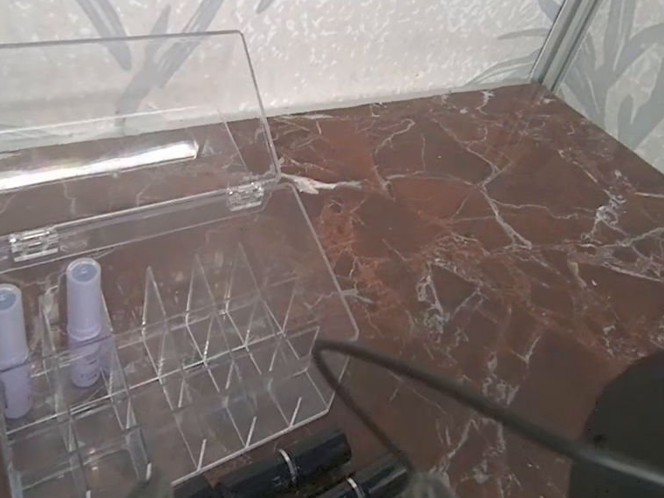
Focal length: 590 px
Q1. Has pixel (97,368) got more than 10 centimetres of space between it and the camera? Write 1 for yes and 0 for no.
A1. 1

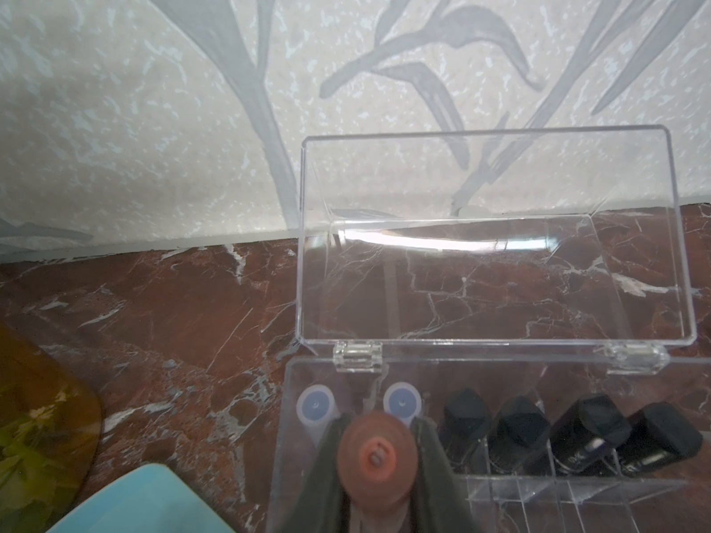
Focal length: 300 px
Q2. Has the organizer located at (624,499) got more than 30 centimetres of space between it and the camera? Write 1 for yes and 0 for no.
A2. 0

